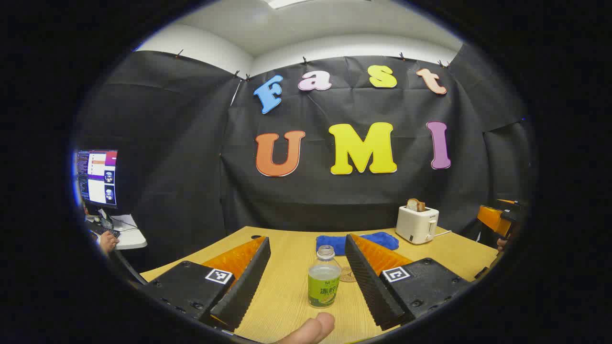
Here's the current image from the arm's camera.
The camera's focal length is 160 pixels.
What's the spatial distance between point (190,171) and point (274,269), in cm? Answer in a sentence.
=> distance from point (190,171) to point (274,269) is roughly 63.0 cm
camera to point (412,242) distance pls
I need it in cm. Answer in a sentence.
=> Looking through the camera, point (412,242) is about 41.3 cm away.
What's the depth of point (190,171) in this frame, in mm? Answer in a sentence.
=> In this image, the depth of point (190,171) is roughly 594 mm.
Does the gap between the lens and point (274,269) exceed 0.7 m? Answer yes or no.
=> No
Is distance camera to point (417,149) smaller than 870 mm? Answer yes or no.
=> Yes
